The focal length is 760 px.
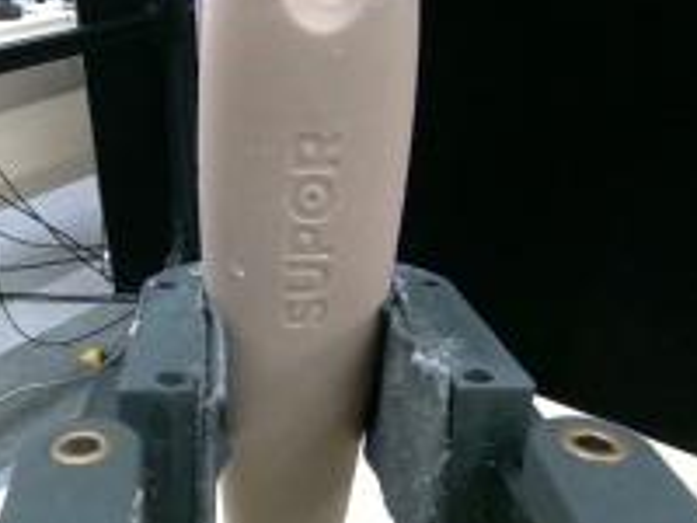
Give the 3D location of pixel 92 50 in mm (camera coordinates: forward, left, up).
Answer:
(1312, 461, 380)

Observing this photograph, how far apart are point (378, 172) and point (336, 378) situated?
2.9 centimetres

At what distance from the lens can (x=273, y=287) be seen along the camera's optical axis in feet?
0.30

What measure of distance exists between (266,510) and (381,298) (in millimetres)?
44

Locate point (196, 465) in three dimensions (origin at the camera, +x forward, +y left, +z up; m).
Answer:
(0.078, 0.016, -0.022)

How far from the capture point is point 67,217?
7.757 feet

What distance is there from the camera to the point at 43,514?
0.06 m

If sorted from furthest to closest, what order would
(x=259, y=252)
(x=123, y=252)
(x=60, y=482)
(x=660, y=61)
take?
(x=123, y=252), (x=660, y=61), (x=259, y=252), (x=60, y=482)

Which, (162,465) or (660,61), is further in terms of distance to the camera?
(660,61)

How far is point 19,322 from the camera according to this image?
1977mm

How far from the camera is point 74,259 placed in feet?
7.52

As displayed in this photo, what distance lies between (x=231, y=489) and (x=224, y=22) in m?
0.07

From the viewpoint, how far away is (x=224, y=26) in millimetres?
80

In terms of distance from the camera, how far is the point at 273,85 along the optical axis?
0.08 m

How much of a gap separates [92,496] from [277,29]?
4.9 cm

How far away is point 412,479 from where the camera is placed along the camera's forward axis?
89 mm

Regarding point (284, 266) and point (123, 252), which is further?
point (123, 252)

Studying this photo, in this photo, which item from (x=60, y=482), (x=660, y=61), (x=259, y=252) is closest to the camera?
(x=60, y=482)

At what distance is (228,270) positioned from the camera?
9.1cm

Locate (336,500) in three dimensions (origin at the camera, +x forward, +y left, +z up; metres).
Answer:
(0.122, 0.002, -0.038)

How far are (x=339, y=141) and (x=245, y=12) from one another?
0.056ft

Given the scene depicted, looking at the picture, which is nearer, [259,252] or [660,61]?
[259,252]
